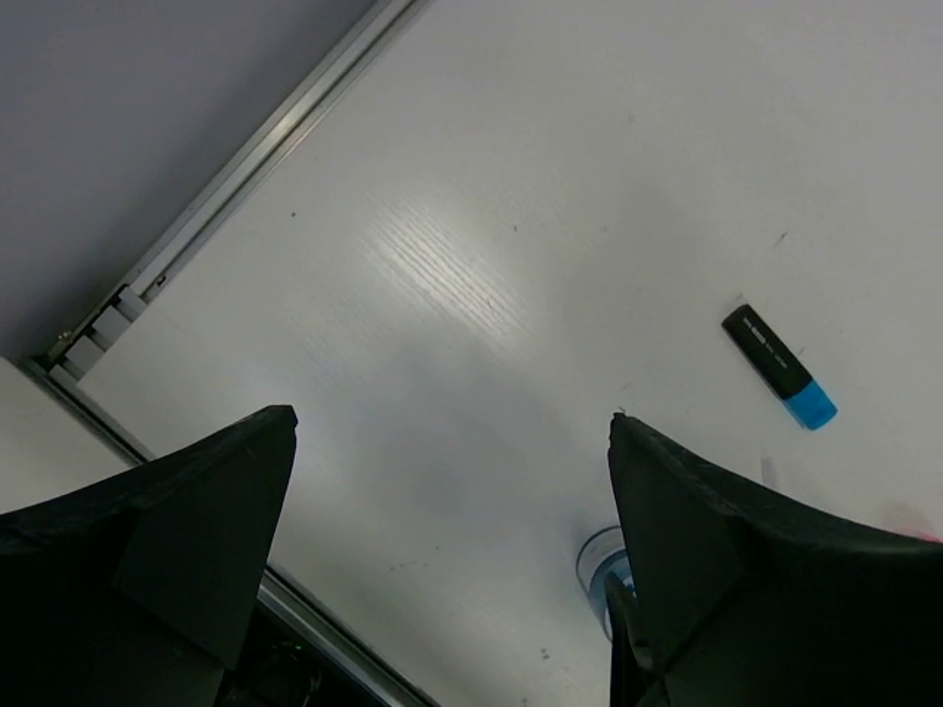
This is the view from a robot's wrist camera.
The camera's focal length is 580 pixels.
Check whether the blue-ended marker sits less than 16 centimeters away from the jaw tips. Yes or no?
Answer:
No.
